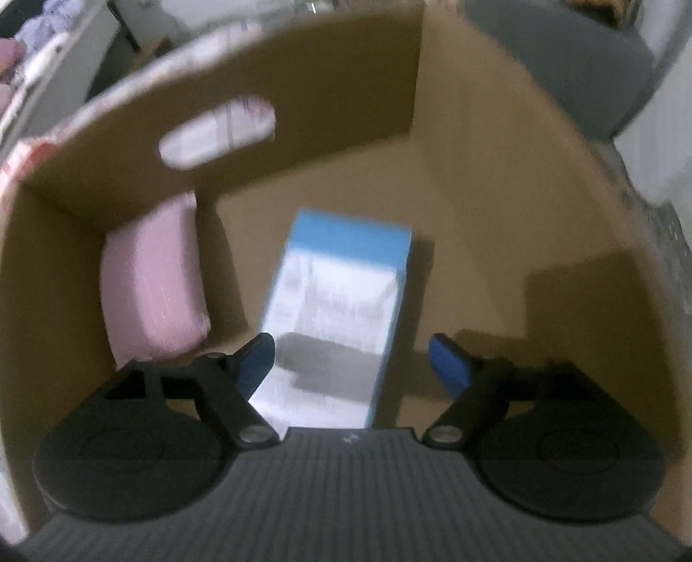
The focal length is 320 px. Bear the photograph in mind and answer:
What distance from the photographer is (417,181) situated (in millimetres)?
228

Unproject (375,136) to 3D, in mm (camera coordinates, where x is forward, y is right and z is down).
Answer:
(234, 17, -104)

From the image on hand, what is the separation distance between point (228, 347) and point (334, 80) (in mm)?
185

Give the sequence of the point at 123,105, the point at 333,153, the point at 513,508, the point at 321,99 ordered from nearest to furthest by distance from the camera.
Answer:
the point at 513,508
the point at 123,105
the point at 321,99
the point at 333,153

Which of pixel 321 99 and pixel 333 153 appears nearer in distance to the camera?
pixel 321 99

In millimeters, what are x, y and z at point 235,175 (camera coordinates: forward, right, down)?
(220, -88, -71)

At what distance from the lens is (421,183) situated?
0.744 ft

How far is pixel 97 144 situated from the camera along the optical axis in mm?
141

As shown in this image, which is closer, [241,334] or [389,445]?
[389,445]

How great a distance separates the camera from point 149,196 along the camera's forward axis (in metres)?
0.198

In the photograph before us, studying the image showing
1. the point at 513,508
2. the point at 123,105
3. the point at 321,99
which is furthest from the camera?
the point at 321,99

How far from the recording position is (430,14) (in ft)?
0.473

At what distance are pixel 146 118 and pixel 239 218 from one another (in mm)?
103

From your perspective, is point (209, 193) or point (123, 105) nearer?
point (123, 105)

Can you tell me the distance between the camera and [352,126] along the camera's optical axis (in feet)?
0.718

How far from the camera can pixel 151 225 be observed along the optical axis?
200 millimetres

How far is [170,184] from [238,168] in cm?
5.2

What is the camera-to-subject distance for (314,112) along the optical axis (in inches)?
7.75

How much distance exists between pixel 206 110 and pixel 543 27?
69.2 cm

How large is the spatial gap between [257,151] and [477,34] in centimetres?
16.2

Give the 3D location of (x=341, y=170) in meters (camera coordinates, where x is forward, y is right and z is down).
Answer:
(0.234, -0.009, -0.075)

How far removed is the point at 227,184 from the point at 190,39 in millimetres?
1491

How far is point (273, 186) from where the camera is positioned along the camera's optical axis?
0.234 metres
